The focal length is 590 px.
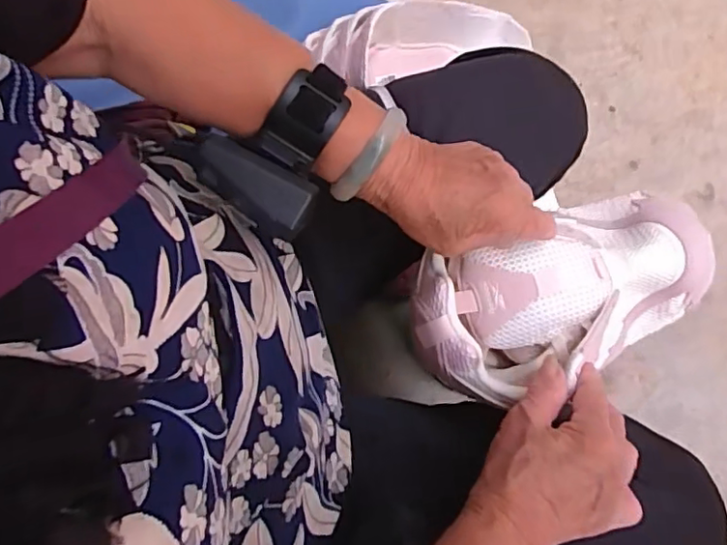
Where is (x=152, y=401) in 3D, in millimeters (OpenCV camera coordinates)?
(-86, 51, 246)

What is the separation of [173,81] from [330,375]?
0.684 ft

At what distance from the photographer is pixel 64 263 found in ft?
0.72

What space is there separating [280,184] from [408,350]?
54.7 cm

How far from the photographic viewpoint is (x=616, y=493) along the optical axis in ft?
1.13

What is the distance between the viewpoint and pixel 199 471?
10.11 inches

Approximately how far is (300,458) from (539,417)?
138 mm

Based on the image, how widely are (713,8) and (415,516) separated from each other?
0.99 metres

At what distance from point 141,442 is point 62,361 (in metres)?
0.05

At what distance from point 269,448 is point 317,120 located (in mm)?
180

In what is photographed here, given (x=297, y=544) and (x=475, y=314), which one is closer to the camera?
(x=297, y=544)

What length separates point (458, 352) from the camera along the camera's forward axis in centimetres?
39.5

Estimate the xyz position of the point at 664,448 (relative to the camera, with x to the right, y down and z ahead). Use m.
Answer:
(0.218, 0.126, 0.438)

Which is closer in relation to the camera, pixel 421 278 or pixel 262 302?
pixel 262 302

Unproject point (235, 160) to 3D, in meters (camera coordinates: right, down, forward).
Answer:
(-0.071, -0.062, 0.322)

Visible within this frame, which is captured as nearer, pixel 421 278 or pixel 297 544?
pixel 297 544

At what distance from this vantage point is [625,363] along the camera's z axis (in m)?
0.82

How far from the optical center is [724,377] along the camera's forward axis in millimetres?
825

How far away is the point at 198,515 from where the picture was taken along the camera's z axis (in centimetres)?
25.2

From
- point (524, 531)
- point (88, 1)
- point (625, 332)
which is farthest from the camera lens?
point (625, 332)

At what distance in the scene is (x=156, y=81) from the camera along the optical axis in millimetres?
312

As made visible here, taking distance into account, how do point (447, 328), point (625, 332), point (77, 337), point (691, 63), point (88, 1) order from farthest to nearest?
1. point (691, 63)
2. point (625, 332)
3. point (447, 328)
4. point (88, 1)
5. point (77, 337)

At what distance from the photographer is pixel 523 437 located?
339mm
